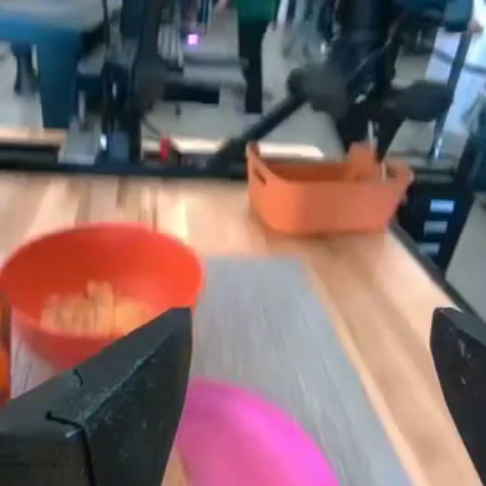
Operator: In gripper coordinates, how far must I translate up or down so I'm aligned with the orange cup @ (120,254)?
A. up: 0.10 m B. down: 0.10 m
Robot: B
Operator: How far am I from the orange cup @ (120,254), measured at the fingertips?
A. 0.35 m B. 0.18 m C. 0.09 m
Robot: A
